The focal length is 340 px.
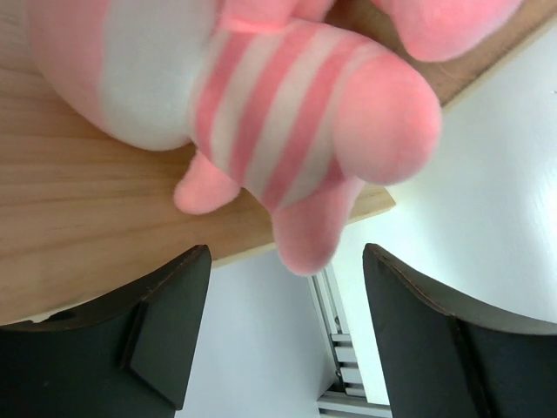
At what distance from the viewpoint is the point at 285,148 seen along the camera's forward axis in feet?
0.408

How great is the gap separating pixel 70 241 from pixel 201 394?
0.932 feet

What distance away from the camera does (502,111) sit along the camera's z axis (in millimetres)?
316

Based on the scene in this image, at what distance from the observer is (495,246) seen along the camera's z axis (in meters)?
0.332

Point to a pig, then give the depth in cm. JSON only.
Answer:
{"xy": [287, 113], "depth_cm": 11.9}

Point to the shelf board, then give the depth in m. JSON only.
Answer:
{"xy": [78, 235], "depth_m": 0.136}

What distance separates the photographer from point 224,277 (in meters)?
0.412

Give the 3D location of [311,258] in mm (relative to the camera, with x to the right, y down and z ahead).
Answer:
(12, 21, 147)

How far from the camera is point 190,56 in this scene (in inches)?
4.95

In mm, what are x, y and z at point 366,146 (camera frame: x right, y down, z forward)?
(25, -19, 103)

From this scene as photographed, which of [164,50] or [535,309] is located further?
[535,309]

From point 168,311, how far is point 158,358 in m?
0.013

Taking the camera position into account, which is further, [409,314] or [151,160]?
[151,160]

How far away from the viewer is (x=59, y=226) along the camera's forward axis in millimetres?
132

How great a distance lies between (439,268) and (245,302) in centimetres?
23.1

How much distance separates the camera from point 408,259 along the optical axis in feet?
1.269

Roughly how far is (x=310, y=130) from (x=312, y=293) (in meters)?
0.417

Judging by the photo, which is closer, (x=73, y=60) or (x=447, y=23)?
(x=447, y=23)

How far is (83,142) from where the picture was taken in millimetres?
163
